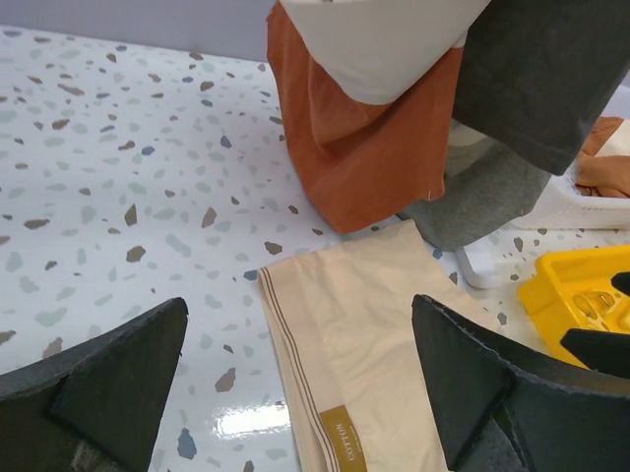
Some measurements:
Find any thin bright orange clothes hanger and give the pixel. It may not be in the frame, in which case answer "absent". absent
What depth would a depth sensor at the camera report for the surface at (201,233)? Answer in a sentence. Relative to the camera, the surface at (201,233) sits at a depth of 38.4 cm.
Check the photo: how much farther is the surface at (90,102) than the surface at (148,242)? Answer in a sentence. The front-to-back separation from the surface at (148,242) back to the surface at (90,102) is 7.9 cm.
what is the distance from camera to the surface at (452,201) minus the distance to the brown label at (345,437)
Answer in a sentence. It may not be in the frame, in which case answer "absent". Subtracting the depth of the brown label at (345,437) from that of the surface at (452,201) gives 12.1 cm.
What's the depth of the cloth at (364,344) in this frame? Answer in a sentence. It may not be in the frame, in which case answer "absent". The cloth at (364,344) appears at a camera distance of 36.4 cm.
